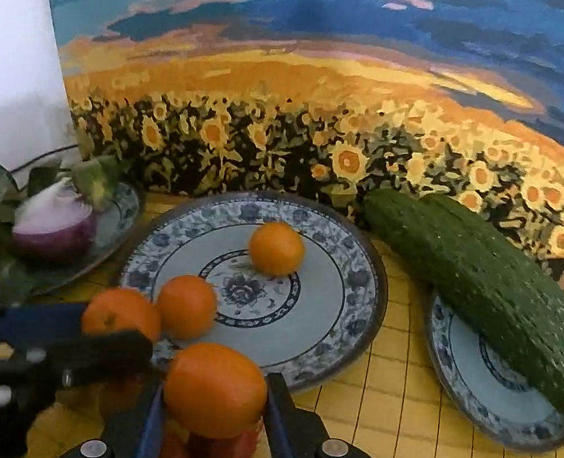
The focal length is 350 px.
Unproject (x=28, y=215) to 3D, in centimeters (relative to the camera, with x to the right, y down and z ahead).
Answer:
(-18.0, -1.8, 20.3)

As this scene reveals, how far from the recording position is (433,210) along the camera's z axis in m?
0.215

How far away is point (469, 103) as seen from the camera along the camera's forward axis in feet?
0.683

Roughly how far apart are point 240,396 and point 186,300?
8.8 centimetres

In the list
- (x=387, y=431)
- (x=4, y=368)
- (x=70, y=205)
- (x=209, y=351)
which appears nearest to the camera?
(x=4, y=368)

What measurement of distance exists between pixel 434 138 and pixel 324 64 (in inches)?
3.64

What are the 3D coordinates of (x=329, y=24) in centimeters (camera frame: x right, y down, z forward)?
(3.9, -14.3, 21.0)

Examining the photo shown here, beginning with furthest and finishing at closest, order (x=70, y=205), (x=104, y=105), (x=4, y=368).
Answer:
(x=104, y=105), (x=70, y=205), (x=4, y=368)

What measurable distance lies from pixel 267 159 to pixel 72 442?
245mm

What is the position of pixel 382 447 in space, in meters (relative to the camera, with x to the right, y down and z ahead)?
(0.056, 0.105, 0.144)

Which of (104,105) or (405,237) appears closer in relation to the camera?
(405,237)

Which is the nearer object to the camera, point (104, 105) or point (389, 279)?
point (389, 279)

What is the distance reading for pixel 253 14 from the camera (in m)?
0.218

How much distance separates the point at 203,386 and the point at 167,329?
8.9 centimetres

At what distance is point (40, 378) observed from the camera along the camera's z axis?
0.253ft

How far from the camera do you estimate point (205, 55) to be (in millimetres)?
244

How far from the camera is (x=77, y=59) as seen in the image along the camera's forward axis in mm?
265

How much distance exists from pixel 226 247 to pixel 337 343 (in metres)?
0.111

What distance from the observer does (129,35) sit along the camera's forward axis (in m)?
0.244

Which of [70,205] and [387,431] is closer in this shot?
[387,431]

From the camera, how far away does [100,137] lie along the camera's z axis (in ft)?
1.017

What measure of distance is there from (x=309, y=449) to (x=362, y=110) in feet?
0.730

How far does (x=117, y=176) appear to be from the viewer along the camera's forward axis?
29.8 cm
